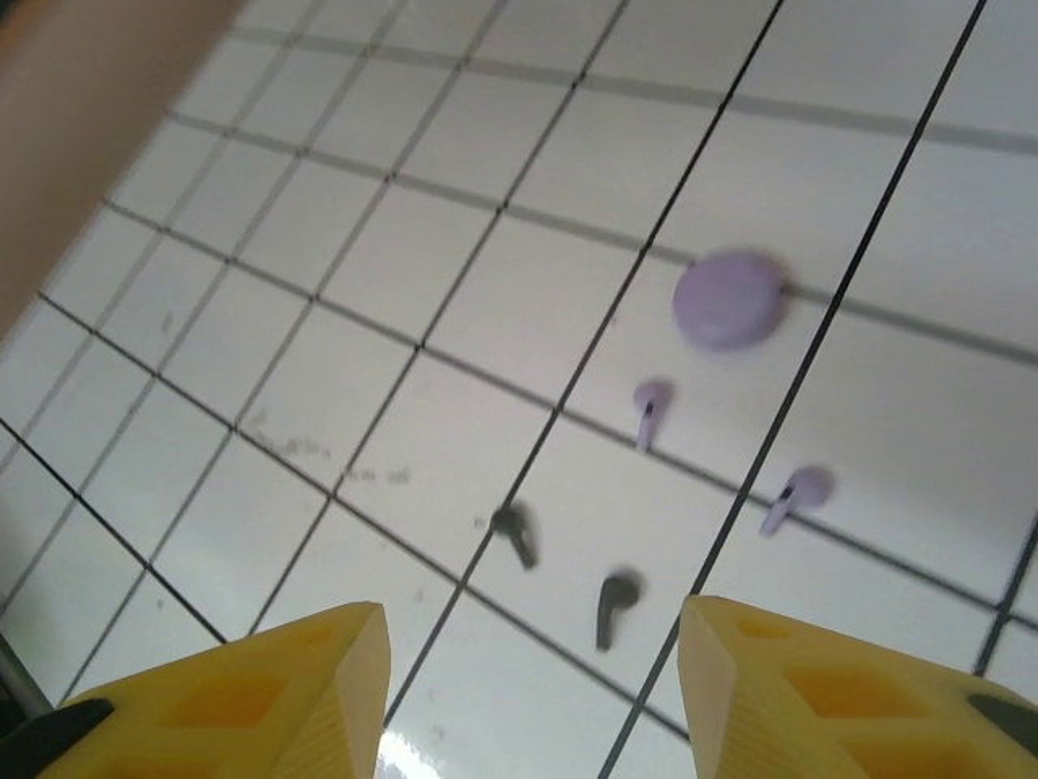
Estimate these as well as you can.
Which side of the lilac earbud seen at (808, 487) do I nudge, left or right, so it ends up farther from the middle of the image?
left
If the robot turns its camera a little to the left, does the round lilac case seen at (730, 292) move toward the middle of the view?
no
